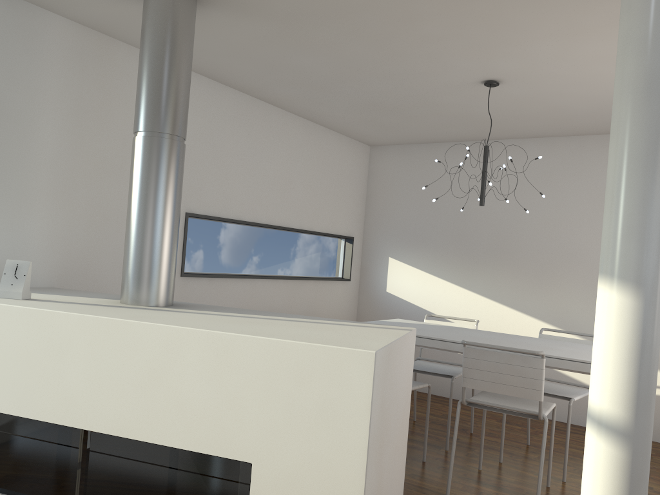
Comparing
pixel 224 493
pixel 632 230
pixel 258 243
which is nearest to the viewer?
pixel 632 230

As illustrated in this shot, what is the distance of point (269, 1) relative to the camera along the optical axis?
2494 millimetres

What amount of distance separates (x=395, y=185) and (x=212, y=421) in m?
3.79

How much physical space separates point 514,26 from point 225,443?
2124 mm

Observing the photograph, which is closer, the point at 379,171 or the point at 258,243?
the point at 258,243

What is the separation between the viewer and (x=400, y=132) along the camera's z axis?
475 cm

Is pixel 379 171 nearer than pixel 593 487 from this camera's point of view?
No

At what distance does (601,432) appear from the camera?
4.56 ft

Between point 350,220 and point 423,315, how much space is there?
1.08 m

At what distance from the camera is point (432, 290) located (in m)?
5.00

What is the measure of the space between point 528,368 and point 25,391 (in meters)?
2.07

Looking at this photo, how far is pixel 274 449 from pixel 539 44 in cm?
222

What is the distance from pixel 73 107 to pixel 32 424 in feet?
5.43

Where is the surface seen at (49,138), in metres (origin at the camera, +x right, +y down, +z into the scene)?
(-1.39, -0.61, 2.84)

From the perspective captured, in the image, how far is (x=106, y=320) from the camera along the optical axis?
192 cm

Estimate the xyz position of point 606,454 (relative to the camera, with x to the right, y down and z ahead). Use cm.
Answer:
(67, 46, 138)

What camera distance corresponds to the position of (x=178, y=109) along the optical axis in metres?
2.40

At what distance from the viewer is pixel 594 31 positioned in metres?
2.54

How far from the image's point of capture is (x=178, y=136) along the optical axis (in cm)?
242

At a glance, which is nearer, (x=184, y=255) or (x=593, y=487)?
(x=593, y=487)

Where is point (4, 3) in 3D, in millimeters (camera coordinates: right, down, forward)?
(-1492, -1186, 2617)

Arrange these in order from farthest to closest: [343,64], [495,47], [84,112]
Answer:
[343,64] > [84,112] > [495,47]

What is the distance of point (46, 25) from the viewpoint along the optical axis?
279 centimetres
